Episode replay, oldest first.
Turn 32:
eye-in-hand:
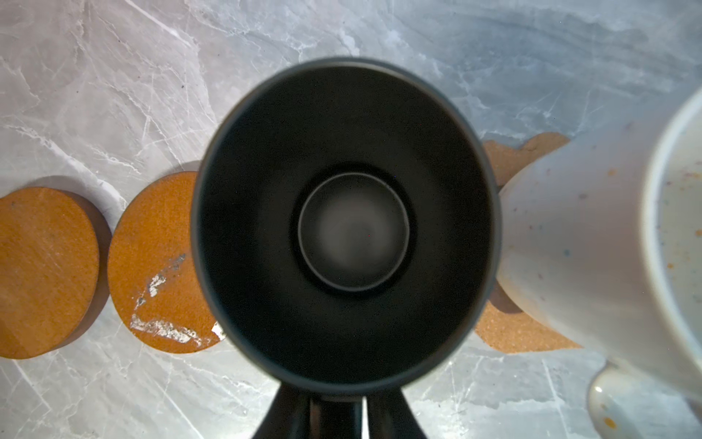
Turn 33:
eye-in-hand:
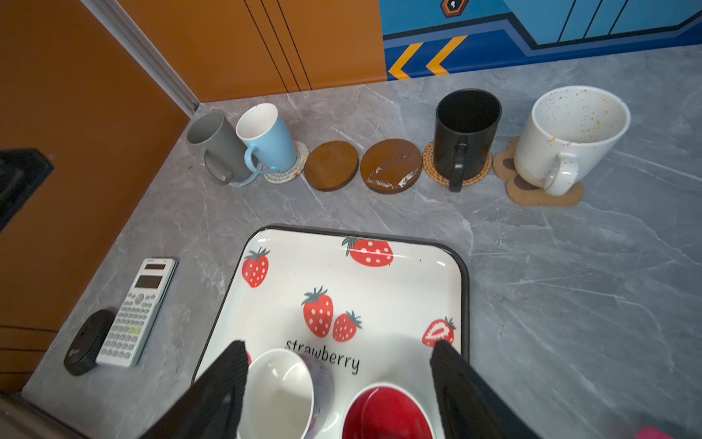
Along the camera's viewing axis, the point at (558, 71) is 18 inches out.
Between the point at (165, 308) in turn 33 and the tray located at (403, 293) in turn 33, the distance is 16 inches.
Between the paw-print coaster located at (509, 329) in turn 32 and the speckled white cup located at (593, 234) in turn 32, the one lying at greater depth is the paw-print coaster.
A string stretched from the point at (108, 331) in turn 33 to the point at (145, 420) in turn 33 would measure 7 inches.
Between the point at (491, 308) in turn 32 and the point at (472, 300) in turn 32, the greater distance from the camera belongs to the point at (491, 308) in turn 32.
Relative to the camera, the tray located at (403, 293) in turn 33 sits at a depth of 13 inches.
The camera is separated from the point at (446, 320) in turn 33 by 12 inches.
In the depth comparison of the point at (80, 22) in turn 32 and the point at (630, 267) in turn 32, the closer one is the point at (630, 267) in turn 32.
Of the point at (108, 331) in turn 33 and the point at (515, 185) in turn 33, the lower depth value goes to the point at (515, 185) in turn 33.
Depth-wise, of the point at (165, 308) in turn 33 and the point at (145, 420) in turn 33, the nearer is the point at (145, 420) in turn 33.
